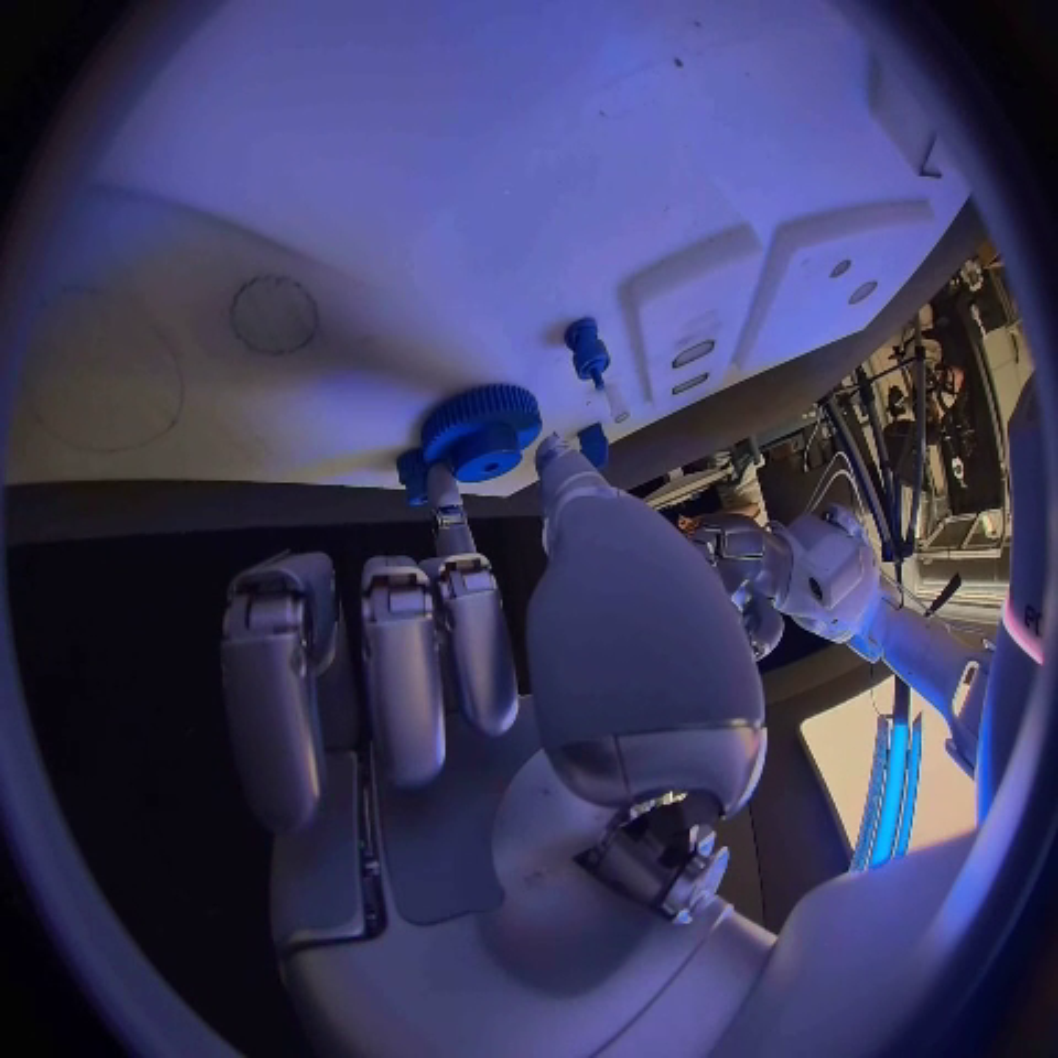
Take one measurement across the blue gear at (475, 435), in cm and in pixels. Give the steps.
Physical span ≈ 5.5 cm
Opposite edges: (424, 448), (542, 419)
Span in pixels = √((542 − 424)² + (448 − 419)²) = 122 px
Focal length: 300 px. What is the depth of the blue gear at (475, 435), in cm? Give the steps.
Distance from the camera = focal length × physical span / span in pixels = 300 × 5.5 / 122 = 13.5 cm
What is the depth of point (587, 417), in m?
0.186
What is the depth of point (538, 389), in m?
0.135
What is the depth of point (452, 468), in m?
0.140
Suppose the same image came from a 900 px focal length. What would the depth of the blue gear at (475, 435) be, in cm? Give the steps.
Distance from the camera = focal length × physical span / span in pixels = 900 × 5.5 / 122 = 40.6 cm
